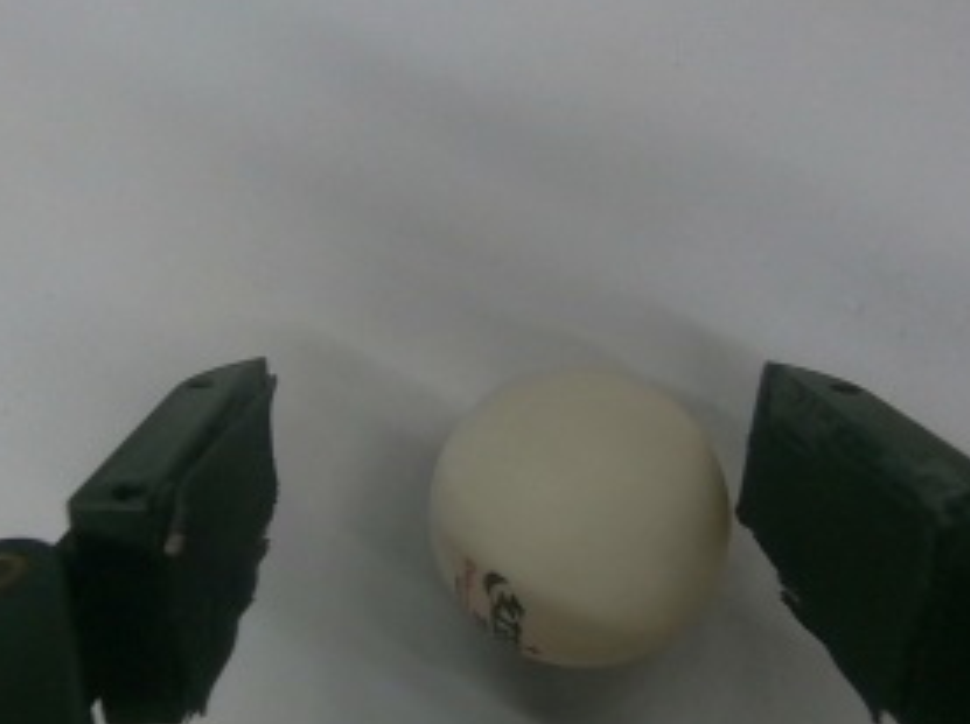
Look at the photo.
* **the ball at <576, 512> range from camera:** 8.8 centimeters
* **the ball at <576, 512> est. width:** 3.7 centimeters
